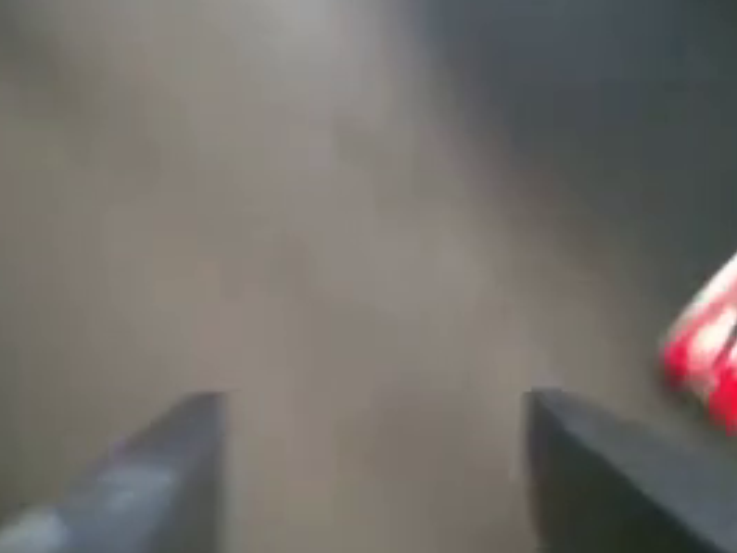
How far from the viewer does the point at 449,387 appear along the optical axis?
298mm

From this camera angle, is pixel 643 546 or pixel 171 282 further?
pixel 171 282

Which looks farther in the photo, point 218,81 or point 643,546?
point 218,81

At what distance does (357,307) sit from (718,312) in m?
0.133

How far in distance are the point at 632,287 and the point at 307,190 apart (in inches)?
4.56

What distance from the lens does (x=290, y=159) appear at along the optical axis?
32.8 centimetres

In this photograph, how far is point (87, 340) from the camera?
13.07 inches

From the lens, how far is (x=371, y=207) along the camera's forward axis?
31.7 centimetres

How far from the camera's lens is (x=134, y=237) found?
336mm

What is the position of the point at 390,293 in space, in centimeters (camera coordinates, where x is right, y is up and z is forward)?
(0.7, -0.6, 30.9)

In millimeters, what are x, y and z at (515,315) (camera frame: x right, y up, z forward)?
(47, -13, 298)

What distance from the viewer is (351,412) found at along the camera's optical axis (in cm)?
30.4

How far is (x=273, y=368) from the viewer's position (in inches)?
12.33

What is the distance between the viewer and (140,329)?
328 millimetres

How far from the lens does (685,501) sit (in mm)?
76

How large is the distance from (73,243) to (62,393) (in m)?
0.058

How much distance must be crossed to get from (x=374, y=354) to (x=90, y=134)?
0.481ft

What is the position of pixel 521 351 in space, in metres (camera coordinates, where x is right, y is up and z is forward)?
(0.049, -0.024, 0.296)

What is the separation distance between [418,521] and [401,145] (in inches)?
5.03

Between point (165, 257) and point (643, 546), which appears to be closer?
point (643, 546)

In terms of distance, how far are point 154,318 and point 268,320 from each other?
0.147 feet
